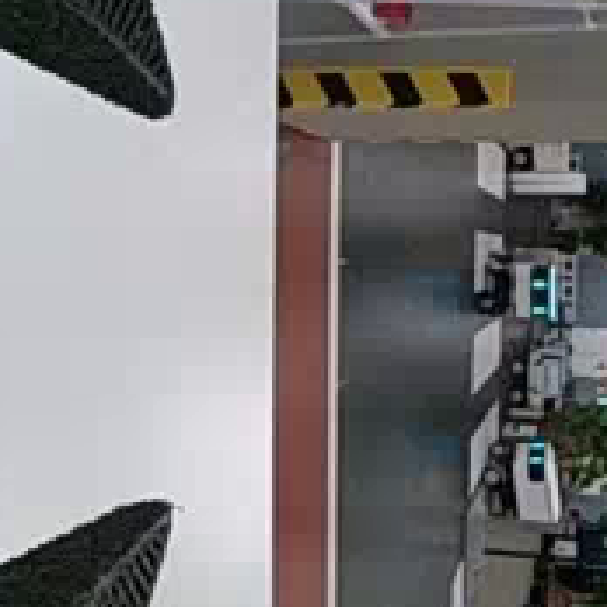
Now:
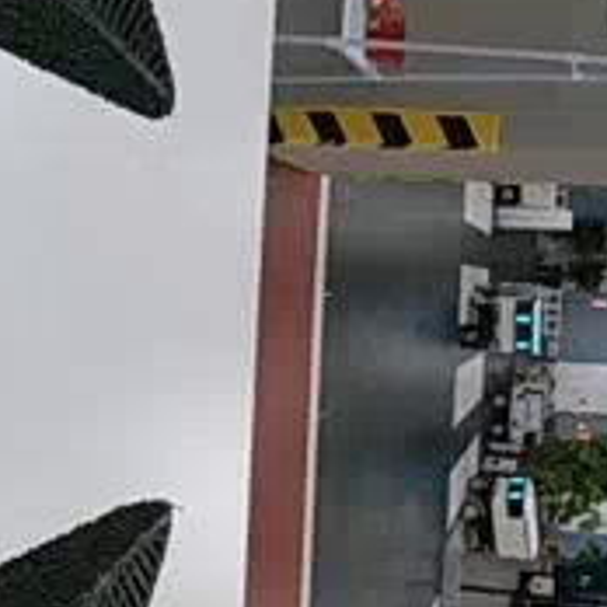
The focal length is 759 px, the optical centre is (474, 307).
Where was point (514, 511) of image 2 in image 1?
[535, 475]
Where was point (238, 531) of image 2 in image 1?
[263, 474]
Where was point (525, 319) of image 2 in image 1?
[541, 284]
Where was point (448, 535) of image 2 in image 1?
[470, 501]
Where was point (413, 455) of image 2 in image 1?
[432, 423]
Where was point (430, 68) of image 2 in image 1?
[440, 22]
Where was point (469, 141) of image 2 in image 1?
[481, 98]
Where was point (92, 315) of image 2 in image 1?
[103, 242]
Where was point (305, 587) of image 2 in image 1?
[331, 553]
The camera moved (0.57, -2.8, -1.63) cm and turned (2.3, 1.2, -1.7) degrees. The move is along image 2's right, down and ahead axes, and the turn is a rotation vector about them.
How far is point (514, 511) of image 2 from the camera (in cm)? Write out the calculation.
In image 1: (535, 475)
Lens distortion: small
Without the rotation = (535, 475) rotated by (-2.3, -1.2, 1.7) degrees = (514, 509)
Shift in y = 509 − 511 = -2 px, too small to triangulate
Depth ≈ 731.1 cm
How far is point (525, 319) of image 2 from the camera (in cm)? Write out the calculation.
In image 1: (541, 284)
Lens distortion: small
Without the rotation = (541, 284) rotated by (-2.3, -1.2, 1.7) degrees = (525, 316)
Shift in y = 316 − 319 = -3 px, too small to triangulate
Depth ≈ 703.6 cm
